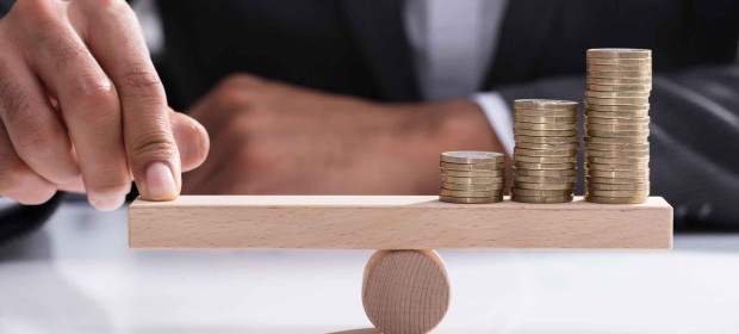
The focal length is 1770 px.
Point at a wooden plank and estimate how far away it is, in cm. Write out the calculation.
Location: (396, 224)
Opposite edges: (129, 220), (668, 229)
Apparent size = √((668 - 129)² + (229 - 220)²) = 539 px
Actual size ≈ 19.0 cm
Distance = focal length · actual size / apparent size = 1770 · 19.0 / 539 = 62.4 cm
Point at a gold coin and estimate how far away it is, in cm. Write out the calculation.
Location: (472, 173)
Opposite edges: (441, 173), (504, 174)
Apparent size = √((504 - 441)² + (174 - 173)²) = 63 px
Actual size ≈ 2.2 cm
Distance = focal length · actual size / apparent size = 1770 · 2.2 / 63 = 61.8 cm
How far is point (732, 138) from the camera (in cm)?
82.5
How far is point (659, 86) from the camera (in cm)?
85.1
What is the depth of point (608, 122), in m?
0.621
